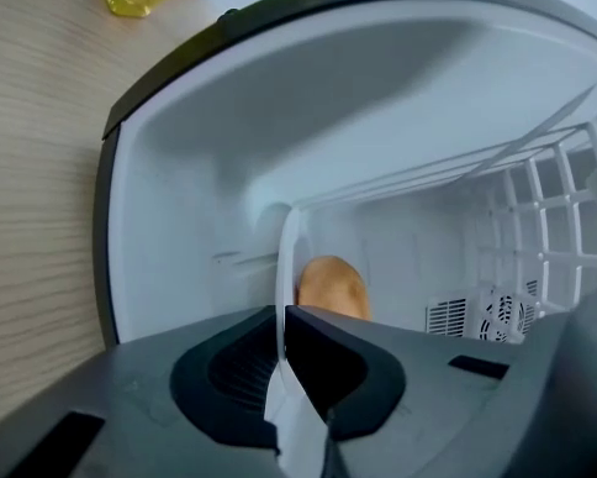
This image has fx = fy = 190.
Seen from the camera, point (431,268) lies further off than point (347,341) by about 12 cm.
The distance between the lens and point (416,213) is 20 cm.
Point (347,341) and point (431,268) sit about 18 cm from each other.
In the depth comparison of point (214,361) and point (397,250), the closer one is point (214,361).
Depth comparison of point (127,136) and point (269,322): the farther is point (269,322).
